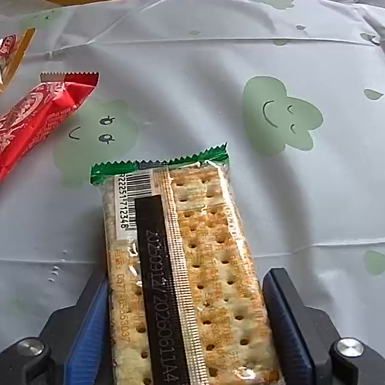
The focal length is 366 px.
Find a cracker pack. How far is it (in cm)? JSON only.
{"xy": [191, 288], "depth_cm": 10.6}
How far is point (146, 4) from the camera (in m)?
0.295
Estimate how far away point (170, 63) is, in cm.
22.4
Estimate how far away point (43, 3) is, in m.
0.666
